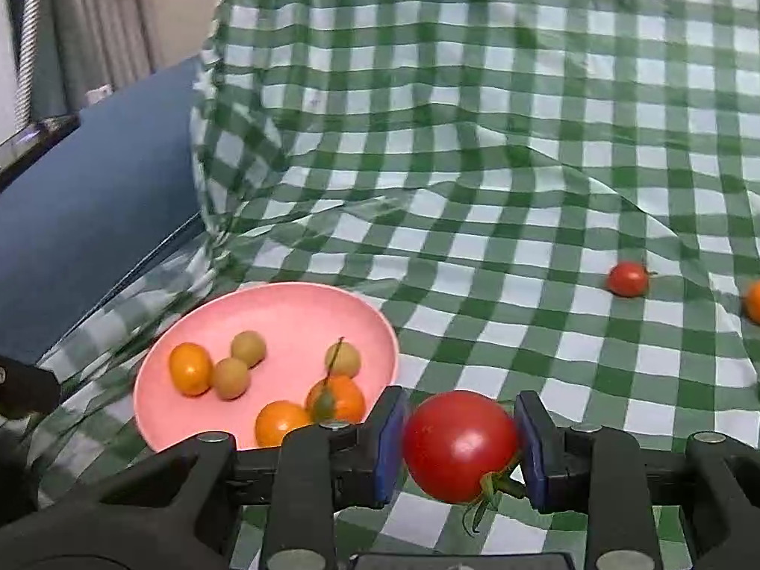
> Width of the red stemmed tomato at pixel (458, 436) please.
My estimate is 2.6 cm.
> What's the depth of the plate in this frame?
I'd estimate 43.1 cm.
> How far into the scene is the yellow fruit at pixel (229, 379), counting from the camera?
Looks like 35.9 cm.
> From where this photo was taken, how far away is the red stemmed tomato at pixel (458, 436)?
Close to 11.8 cm.
